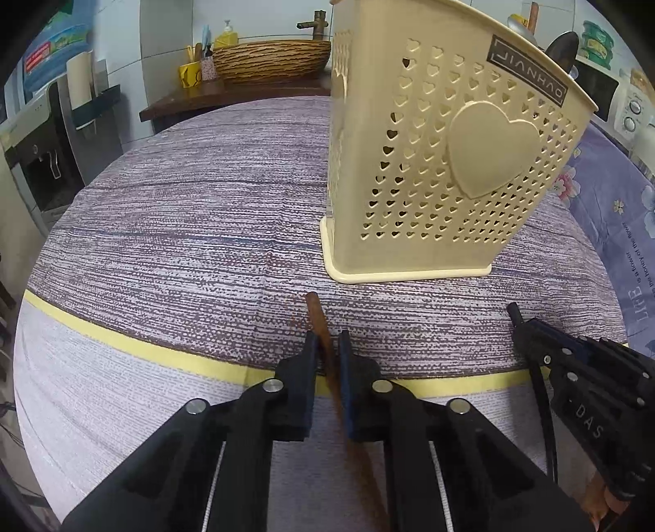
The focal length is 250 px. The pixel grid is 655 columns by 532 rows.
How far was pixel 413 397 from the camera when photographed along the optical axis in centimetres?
7.0

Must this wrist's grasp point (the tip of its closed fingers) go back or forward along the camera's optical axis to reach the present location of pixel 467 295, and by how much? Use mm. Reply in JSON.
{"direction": "forward", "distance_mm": 26}

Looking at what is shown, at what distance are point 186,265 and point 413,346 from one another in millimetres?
154

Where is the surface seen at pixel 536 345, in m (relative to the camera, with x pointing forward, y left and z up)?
(0.112, -0.131, -0.044)

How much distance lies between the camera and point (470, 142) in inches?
3.15

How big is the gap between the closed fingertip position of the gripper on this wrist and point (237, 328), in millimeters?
50

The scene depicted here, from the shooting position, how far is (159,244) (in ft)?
0.533

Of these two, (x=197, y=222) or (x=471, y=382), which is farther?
(x=197, y=222)

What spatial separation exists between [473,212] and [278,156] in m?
0.209

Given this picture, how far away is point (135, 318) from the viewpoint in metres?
0.125

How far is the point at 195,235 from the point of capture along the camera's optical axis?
0.560 ft

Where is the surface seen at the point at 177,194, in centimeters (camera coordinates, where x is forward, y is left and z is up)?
(20.2, 14.6, 7.8)

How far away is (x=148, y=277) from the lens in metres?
0.144

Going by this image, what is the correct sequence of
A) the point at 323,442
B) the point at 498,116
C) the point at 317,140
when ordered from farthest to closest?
the point at 317,140 → the point at 323,442 → the point at 498,116

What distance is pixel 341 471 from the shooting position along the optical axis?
90 mm

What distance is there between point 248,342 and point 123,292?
106 millimetres

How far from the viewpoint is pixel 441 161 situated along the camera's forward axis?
0.090m

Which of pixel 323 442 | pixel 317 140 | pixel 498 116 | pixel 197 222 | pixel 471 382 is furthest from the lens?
pixel 317 140

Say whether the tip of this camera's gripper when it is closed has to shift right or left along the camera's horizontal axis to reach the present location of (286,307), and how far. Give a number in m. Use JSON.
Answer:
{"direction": "left", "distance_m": 0.024}

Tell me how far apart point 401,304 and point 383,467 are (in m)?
0.096

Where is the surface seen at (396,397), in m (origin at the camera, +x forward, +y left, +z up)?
(0.071, -0.021, -0.039)

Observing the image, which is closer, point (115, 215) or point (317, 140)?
point (115, 215)

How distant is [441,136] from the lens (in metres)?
0.079

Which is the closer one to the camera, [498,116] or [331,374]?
[498,116]

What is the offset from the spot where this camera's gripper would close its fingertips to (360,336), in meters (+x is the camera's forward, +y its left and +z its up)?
(0.004, -0.018, 0.001)

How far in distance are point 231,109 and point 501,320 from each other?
510 mm
